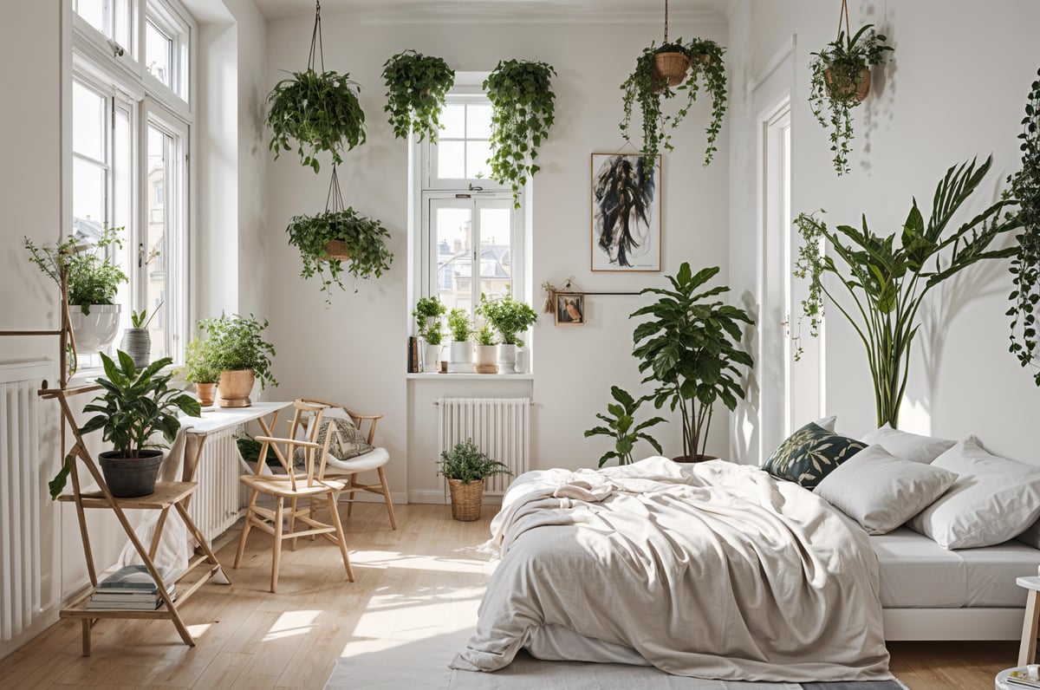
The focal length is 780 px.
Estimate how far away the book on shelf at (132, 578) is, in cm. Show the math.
Edges: (102, 578), (176, 580)
Real span ≈ 27.6 cm
Apparent span = √((176 - 102)² + (580 - 578)²) = 74 px
Depth = focal length × real span / apparent span = 780 × 27.6 / 74 = 290.9 cm
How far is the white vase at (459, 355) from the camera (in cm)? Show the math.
Edges: (460, 341), (460, 372)
Real span ≈ 21.9 cm
Apparent span = 372 - 341 = 31 px
Depth = focal length × real span / apparent span = 780 × 21.9 / 31 = 551.0 cm
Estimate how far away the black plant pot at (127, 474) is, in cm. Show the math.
Edges: (98, 460), (163, 460)
Real span ≈ 23.6 cm
Apparent span = 163 - 98 = 65 px
Depth = focal length × real span / apparent span = 780 × 23.6 / 65 = 283.2 cm
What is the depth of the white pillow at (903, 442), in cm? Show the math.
Edges: (866, 434), (944, 452)
Real span ≈ 29.8 cm
Apparent span = √((944 - 866)² + (452 - 434)²) = 80 px
Depth = focal length × real span / apparent span = 780 × 29.8 / 80 = 290.6 cm
